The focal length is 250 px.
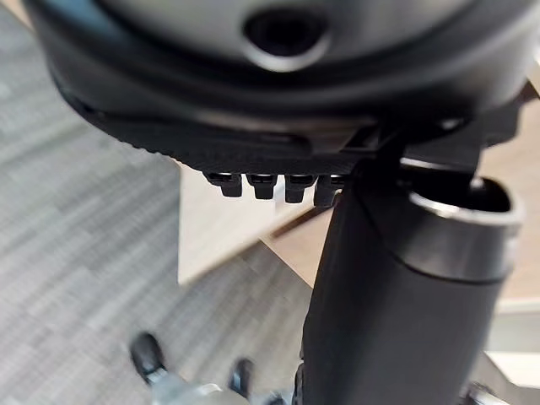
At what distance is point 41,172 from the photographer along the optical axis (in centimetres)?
71.1

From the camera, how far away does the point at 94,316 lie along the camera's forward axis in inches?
26.54

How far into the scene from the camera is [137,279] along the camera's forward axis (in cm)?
74.9

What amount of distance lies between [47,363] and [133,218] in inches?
16.30

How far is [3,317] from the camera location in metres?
0.58

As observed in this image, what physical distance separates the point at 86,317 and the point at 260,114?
0.85m

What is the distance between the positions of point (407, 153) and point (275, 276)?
96.7 cm

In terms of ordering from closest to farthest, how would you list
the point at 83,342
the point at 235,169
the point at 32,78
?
the point at 235,169, the point at 83,342, the point at 32,78

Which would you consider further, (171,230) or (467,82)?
(171,230)

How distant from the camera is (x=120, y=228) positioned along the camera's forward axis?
0.77 m

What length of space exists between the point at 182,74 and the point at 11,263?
89.6cm

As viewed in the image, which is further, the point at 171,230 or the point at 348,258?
the point at 171,230

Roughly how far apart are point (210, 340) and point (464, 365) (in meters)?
0.87

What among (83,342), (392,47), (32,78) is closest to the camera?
(392,47)

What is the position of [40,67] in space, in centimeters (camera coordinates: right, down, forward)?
(-78.7, -48.5, 80.2)

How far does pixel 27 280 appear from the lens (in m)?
0.63

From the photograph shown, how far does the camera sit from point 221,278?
87.2 centimetres

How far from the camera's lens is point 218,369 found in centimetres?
77.7

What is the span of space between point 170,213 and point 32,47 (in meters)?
0.72

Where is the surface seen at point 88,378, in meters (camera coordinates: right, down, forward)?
(-0.484, 0.408, 0.627)

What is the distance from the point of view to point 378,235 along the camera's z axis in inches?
1.75

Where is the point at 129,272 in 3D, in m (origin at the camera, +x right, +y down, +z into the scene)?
(-0.447, 0.165, 0.744)

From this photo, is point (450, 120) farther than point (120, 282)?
No
